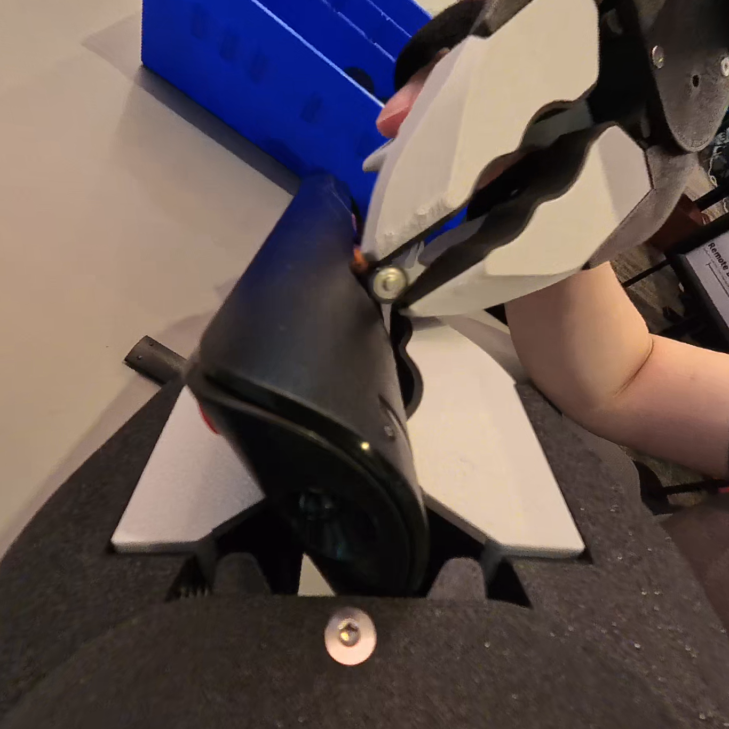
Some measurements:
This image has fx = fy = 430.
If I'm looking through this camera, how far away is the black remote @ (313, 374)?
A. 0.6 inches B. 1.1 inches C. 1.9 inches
C.

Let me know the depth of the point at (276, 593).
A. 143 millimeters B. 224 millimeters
B.

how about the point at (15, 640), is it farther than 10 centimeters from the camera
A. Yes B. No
B.

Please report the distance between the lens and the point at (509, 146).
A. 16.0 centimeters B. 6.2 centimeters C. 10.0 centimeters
C.

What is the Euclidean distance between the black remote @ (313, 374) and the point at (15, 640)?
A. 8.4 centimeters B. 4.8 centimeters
B.

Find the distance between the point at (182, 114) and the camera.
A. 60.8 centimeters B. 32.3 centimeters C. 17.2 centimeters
B.

